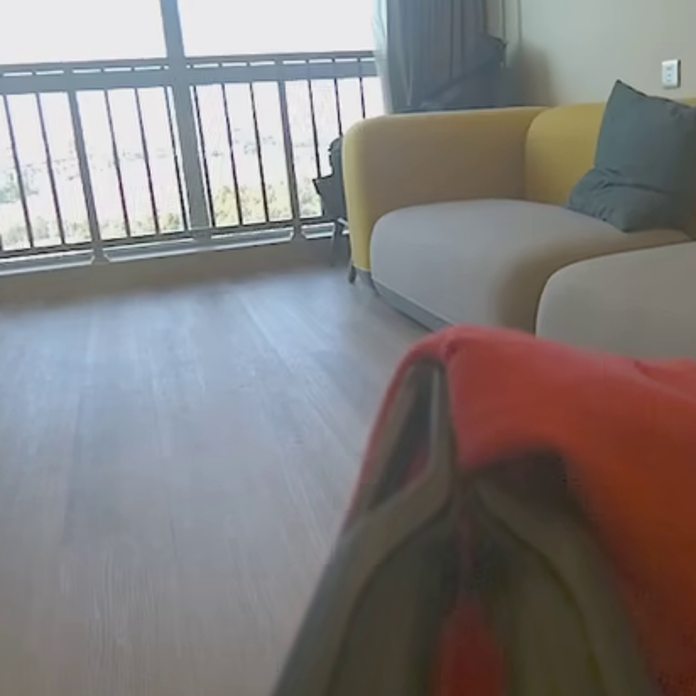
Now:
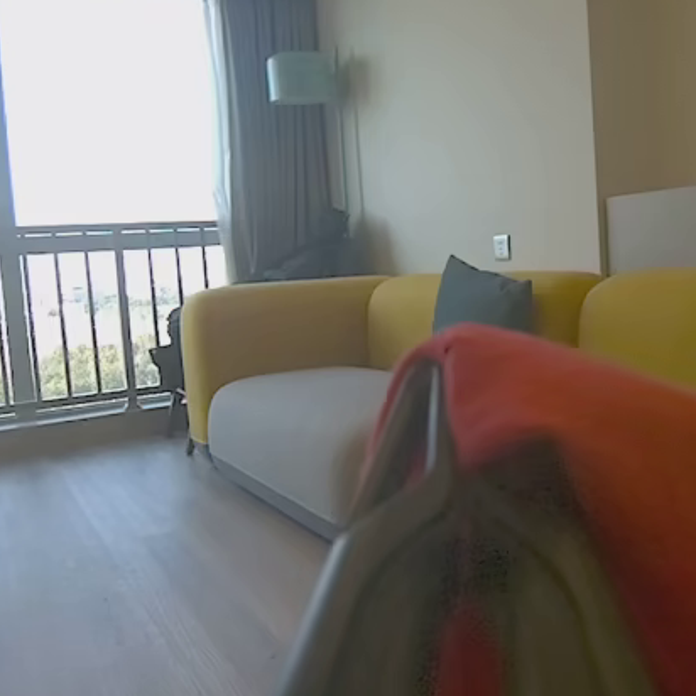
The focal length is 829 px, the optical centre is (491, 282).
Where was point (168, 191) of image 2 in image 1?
[326, 19]
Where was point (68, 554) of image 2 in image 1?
[249, 362]
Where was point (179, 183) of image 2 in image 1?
[337, 10]
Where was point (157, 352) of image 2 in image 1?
[320, 182]
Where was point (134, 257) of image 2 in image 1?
[295, 88]
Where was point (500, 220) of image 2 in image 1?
[671, 43]
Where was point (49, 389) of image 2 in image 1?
[223, 216]
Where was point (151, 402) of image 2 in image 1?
[315, 232]
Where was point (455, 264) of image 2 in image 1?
[621, 90]
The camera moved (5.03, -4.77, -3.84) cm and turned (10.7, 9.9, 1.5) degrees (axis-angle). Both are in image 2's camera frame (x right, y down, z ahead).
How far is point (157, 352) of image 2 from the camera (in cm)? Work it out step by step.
Match in image 1: (320, 182)
Lens distortion: small
Corrected for the turn = (320, 182) rotated by (-10.7, -9.9, -1.5) degrees = (164, 343)
Disparity in y = 343 − 352 = -9 px, too small to triangulate
Estimated depth ≈ 317.5 cm
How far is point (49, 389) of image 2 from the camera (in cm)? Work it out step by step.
Match in image 1: (223, 216)
Lens distortion: small
Corrected for the turn = (223, 216) rotated by (-10.7, -9.9, -1.5) degrees = (52, 382)
Disparity in y = 382 − 389 = -7 px, too small to triangulate
Estimated depth ≈ 326.0 cm
